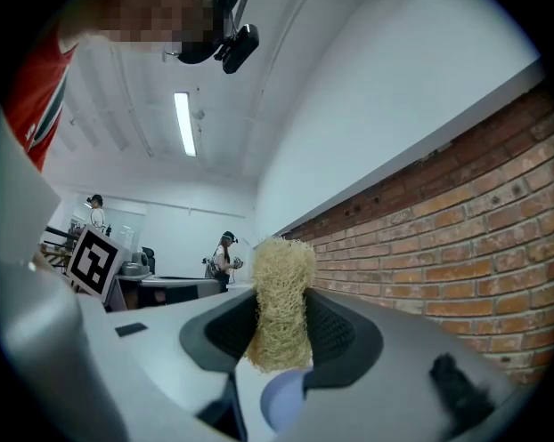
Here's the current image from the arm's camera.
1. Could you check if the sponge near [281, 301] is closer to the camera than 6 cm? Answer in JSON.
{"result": false}
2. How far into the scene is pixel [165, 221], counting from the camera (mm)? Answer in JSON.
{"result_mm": 2401}
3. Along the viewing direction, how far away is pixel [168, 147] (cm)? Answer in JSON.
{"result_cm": 242.7}
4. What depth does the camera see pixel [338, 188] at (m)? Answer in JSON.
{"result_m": 0.628}
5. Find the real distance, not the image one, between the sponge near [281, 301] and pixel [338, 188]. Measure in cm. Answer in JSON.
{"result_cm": 65.5}
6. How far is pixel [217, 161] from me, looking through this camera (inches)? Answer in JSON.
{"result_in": 107.2}
